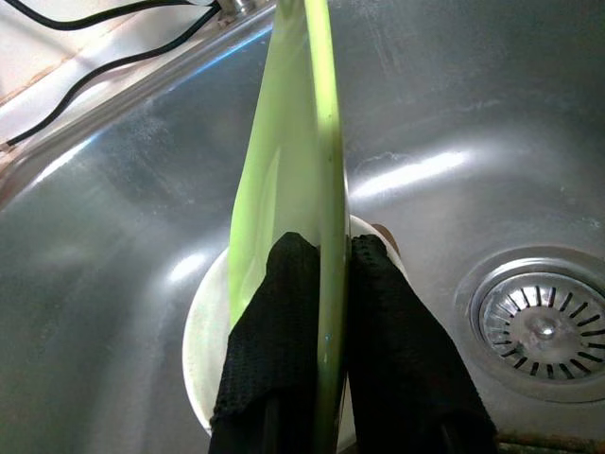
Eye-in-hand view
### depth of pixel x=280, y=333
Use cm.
6.1 cm

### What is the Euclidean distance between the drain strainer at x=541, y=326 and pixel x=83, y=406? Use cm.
34.2 cm

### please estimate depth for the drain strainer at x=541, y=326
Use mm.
259 mm

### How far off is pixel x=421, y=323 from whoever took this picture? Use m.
0.063 m

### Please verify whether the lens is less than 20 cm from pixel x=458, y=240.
nope

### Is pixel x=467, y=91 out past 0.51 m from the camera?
nope

